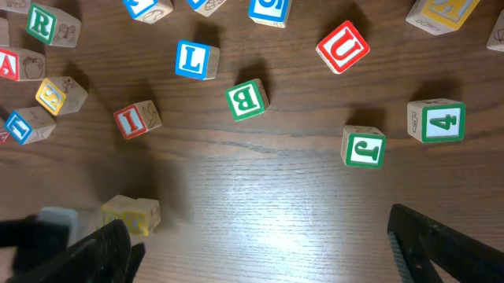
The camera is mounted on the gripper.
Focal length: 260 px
To start with the rightmost of the two items in the image, which should the arm pick up, the red block located at column 343, row 47 or the white blue-L cube located at column 197, row 63? the red block
A tool is carried from the white blue-L cube located at column 197, row 63 straight over to the green-lettered cube located at column 436, row 115. Does it head right or left in the picture? right
Splitting the image with a vertical line between the green-lettered cube located at column 436, row 115 and the red block located at column 343, row 47, is the red block located at column 343, row 47 in the left or right part? left
